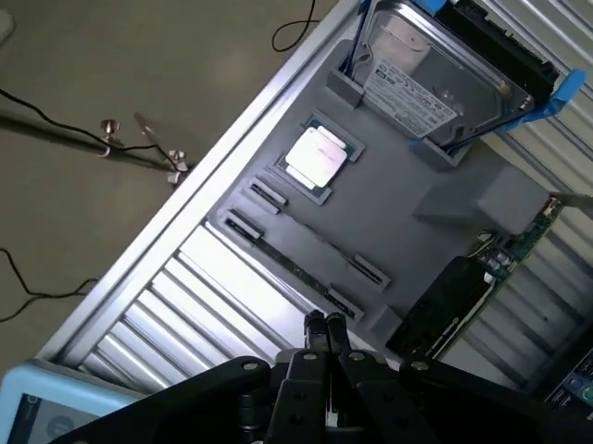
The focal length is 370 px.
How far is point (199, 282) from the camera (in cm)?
33.6
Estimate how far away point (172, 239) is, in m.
0.334
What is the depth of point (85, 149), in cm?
47.1
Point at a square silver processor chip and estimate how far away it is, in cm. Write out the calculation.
Location: (318, 156)
Opposite edges: (299, 181), (333, 135)
Size in pixels = √((333 - 299)² + (181 - 135)²) = 57 px
Real size ≈ 4.9 cm
Depth = focal length · real size / size in pixels = 370 · 4.9 / 57 = 31.8 cm
